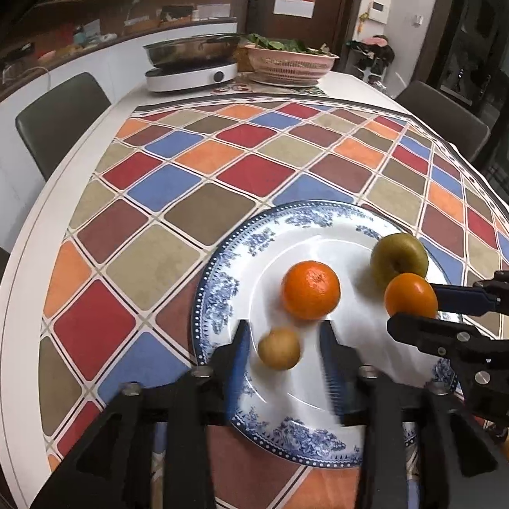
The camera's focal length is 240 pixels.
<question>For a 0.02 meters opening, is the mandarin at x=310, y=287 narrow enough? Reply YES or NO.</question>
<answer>NO.</answer>
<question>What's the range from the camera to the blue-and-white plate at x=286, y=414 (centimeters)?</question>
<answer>12.6 centimeters, roughly.</answer>
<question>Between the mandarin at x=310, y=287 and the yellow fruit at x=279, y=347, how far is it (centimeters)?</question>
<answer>Looks like 4.8 centimeters.</answer>
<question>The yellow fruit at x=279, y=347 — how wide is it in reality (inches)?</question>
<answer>I'd put it at 0.9 inches.</answer>
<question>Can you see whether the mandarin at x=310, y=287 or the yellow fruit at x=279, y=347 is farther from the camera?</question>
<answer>The more distant is the mandarin.</answer>
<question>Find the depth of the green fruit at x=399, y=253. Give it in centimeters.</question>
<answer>Roughly 16.1 centimeters from the viewpoint.</answer>
